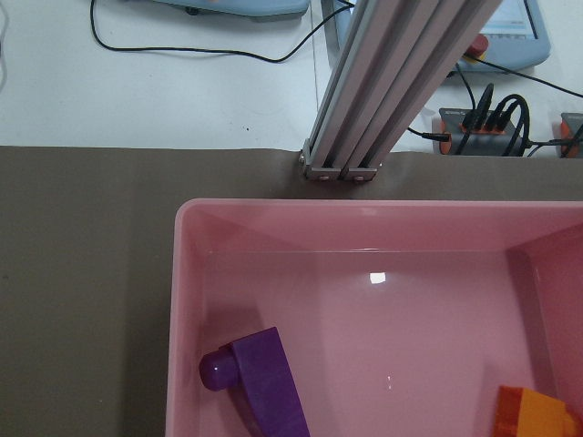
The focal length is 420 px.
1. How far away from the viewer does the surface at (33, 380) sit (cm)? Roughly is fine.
It's 31 cm away.
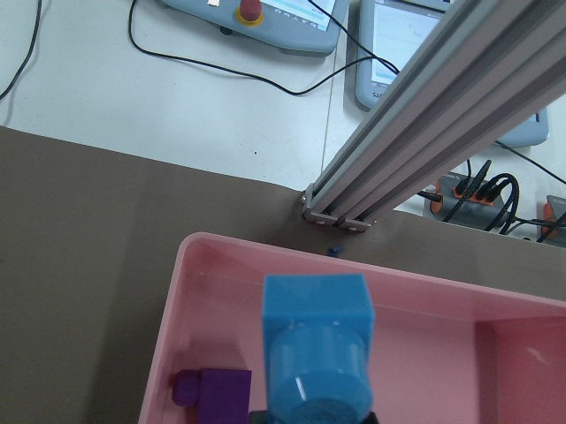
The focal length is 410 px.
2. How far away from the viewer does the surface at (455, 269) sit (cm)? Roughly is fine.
It's 42 cm away.
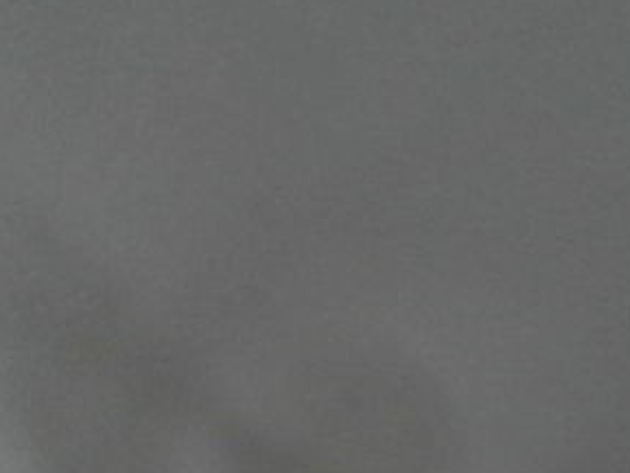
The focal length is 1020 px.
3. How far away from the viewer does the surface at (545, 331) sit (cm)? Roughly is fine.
It's 16 cm away.
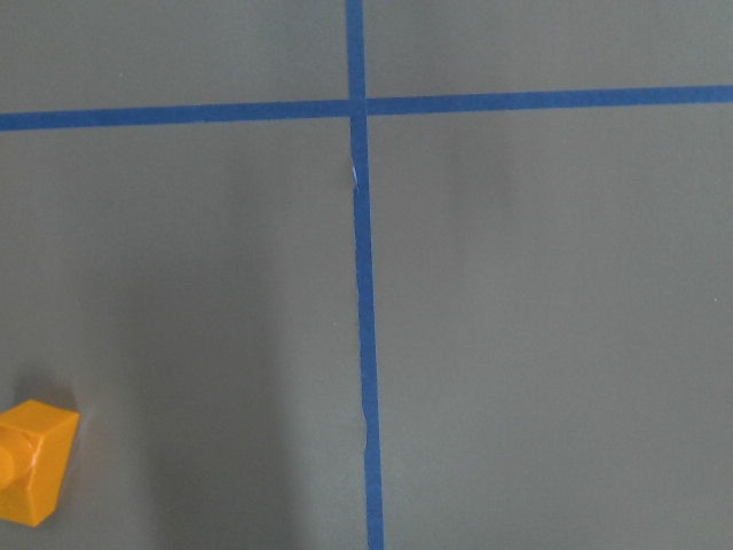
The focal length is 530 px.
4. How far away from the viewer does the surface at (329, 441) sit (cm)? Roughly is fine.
It's 32 cm away.
